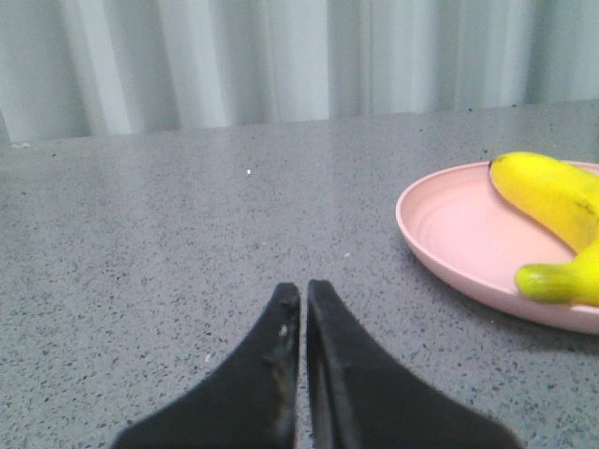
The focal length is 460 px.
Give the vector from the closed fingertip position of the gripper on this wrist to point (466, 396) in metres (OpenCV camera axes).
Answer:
(0.072, 0.048, 0.083)

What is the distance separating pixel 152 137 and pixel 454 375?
545 millimetres

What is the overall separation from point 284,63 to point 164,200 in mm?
345

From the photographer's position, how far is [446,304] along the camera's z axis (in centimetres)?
25.8

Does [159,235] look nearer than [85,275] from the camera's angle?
No

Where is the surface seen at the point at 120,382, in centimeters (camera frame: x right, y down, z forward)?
(-8.6, 8.4, 22.2)

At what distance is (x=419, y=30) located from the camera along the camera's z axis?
0.637 m

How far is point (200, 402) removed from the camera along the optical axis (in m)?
0.062

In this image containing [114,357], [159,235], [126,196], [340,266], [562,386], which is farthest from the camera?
[126,196]

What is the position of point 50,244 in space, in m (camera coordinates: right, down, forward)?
(-0.195, 0.030, 0.362)

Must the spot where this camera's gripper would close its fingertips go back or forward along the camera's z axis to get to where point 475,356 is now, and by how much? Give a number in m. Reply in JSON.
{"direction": "forward", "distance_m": 0.104}

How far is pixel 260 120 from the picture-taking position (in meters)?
0.712

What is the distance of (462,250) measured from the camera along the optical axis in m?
0.304

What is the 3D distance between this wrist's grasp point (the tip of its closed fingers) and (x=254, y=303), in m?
0.159

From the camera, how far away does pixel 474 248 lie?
306 millimetres

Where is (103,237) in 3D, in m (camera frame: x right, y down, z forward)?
(-0.156, 0.025, 0.368)

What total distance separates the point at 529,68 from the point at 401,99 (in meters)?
0.182

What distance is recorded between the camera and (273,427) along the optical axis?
0.054 m

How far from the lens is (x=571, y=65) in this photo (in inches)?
26.82

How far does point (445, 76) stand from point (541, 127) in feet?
0.556

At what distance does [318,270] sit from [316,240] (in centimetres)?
4.1

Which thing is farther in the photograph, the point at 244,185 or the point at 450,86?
the point at 450,86

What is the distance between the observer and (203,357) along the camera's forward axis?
9.17 inches

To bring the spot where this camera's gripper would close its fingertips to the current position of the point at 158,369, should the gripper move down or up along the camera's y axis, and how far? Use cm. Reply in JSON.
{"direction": "down", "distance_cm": 4.7}

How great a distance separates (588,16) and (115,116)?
0.687m

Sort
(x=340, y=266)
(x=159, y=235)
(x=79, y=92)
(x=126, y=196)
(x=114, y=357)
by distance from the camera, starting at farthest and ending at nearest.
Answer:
(x=79, y=92) → (x=126, y=196) → (x=159, y=235) → (x=340, y=266) → (x=114, y=357)

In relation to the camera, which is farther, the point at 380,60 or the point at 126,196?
the point at 380,60
